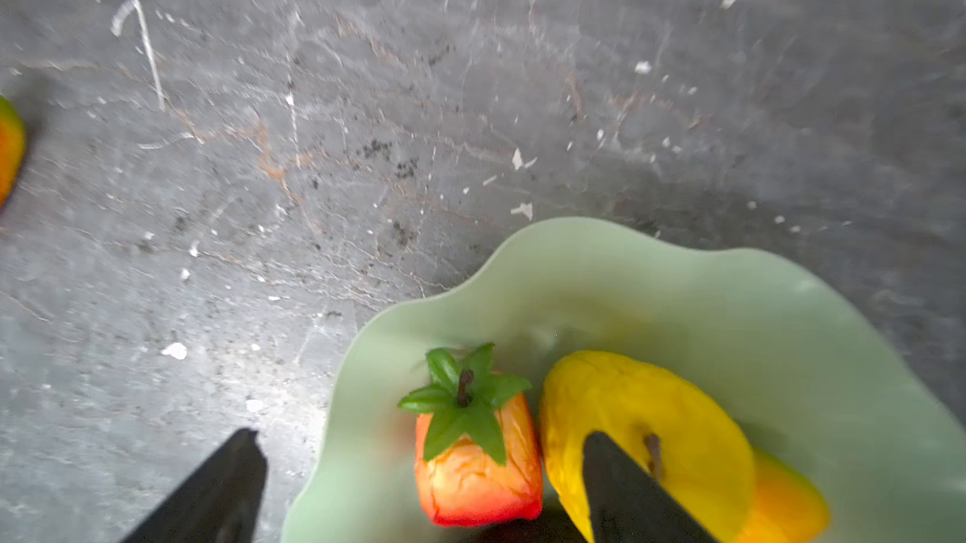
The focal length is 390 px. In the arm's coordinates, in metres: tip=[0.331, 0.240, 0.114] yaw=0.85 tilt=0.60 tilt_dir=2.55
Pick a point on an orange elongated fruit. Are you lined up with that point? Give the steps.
Orange elongated fruit: at (782, 517)
Spot straight below the gripper: (449, 390)
Error right in the picture ≈ 0.109 m
Error up in the picture ≈ -0.033 m
Picture right, in the arm's axes = (cos(yaw), sin(yaw)) = (cos(0.85), sin(0.85)) = (0.660, 0.751)
Picture up, in the arm's axes = (-sin(yaw), cos(yaw)) = (-0.751, 0.660)
Move = error right × picture right + error up × picture up = 0.109 × (0.660, 0.751) + (-0.033) × (-0.751, 0.660) = (0.097, 0.060) m
Goal = tip + move = (0.331, 0.240) + (0.097, 0.060) = (0.428, 0.300) m
Length of the move = √(0.097² + 0.060²) = 0.114 m
Lined up (within 0.02 m)? 0.114 ≥ 0.02, so no
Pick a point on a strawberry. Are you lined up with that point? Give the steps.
Strawberry: at (471, 467)
Spot straight below the gripper: (449, 390)
Error right in the picture ≈ 0.007 m
Error up in the picture ≈ -0.022 m
Picture right, in the arm's axes = (cos(yaw), sin(yaw)) = (cos(0.85), sin(0.85)) = (0.660, 0.751)
Picture up, in the arm's axes = (-sin(yaw), cos(yaw)) = (-0.751, 0.660)
Move = error right × picture right + error up × picture up = 0.007 × (0.660, 0.751) + (-0.022) × (-0.751, 0.660) = (0.021, -0.009) m
Goal = tip + move = (0.331, 0.240) + (0.021, -0.009) = (0.352, 0.231) m
Length of the move = √(0.021² + (-0.009)²) = 0.023 m
Lined up (within 0.02 m)? 0.023 ≥ 0.02, so no
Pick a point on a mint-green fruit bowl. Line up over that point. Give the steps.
Mint-green fruit bowl: at (794, 310)
Spot straight below the gripper: (449, 390)
Error right in the picture ≈ 0.114 m
Error up in the picture ≈ 0.029 m
Picture right, in the arm's axes = (cos(yaw), sin(yaw)) = (cos(0.85), sin(0.85)) = (0.660, 0.751)
Picture up, in the arm's axes = (-sin(yaw), cos(yaw)) = (-0.751, 0.660)
Move = error right × picture right + error up × picture up = 0.114 × (0.660, 0.751) + 0.029 × (-0.751, 0.660) = (0.053, 0.105) m
Goal = tip + move = (0.331, 0.240) + (0.053, 0.105) = (0.384, 0.345) m
Length of the move = √(0.053² + 0.105²) = 0.118 m
Lined up before the move (within 0.02 m)? 0.118 ≥ 0.02, so no
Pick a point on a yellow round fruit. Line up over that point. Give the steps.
Yellow round fruit: at (643, 406)
Spot straight below the gripper: (449, 390)
Error right in the picture ≈ 0.064 m
Error up in the picture ≈ 0.000 m
Picture right, in the arm's axes = (cos(yaw), sin(yaw)) = (cos(0.85), sin(0.85)) = (0.660, 0.751)
Picture up, in the arm's axes = (-sin(yaw), cos(yaw)) = (-0.751, 0.660)
Move = error right × picture right + error up × picture up = 0.064 × (0.660, 0.751) + 0.000 × (-0.751, 0.660) = (0.042, 0.048) m
Goal = tip + move = (0.331, 0.240) + (0.042, 0.048) = (0.373, 0.288) m
Length of the move = √(0.042² + 0.048²) = 0.064 m
Lined up before the move (within 0.02 m)? 0.064 ≥ 0.02, so no
